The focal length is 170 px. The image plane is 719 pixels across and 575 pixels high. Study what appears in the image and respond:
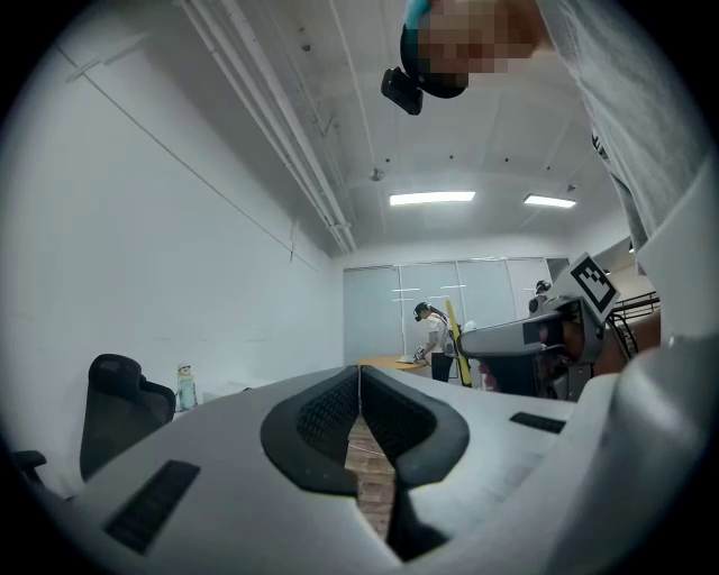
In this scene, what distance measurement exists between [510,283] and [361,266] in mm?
2915

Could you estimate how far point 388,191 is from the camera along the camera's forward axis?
2.847 meters

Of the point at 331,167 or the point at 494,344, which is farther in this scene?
the point at 331,167

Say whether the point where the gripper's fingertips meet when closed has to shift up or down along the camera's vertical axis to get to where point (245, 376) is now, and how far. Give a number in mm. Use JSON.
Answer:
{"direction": "down", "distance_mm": 699}

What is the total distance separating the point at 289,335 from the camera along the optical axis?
6.065 feet

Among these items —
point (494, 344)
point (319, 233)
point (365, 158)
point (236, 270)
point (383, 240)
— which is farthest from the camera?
point (383, 240)

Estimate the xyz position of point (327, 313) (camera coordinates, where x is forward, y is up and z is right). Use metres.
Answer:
(3.025, -0.502, -0.576)

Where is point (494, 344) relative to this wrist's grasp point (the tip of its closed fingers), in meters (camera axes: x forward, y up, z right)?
(0.015, 0.001, 0.114)

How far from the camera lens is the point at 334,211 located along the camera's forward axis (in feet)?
7.136

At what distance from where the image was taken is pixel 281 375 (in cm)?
160.7

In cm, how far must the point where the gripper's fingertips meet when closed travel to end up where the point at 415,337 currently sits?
289.2

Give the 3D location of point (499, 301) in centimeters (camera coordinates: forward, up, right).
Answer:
(255.2, -27.6, 253.9)

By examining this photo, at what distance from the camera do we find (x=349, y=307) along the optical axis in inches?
120.86

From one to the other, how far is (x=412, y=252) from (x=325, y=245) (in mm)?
1679

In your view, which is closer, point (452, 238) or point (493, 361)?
point (493, 361)

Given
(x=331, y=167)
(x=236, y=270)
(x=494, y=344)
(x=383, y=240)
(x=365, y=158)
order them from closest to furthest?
(x=494, y=344), (x=236, y=270), (x=331, y=167), (x=365, y=158), (x=383, y=240)

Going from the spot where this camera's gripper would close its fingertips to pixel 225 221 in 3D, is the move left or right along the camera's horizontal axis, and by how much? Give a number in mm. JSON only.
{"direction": "left", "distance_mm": 1052}

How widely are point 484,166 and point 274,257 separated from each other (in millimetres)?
3511

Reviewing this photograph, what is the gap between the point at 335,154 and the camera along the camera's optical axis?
6.903 ft

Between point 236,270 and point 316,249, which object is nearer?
point 236,270

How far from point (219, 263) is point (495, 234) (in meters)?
4.365

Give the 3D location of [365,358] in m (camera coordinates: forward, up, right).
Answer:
(2.708, -1.219, 0.110)

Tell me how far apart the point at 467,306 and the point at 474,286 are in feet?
1.272

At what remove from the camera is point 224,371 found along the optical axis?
97.3cm

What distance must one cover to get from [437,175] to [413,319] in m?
2.544

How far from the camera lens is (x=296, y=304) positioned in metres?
2.065

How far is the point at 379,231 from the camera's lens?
333.8 centimetres
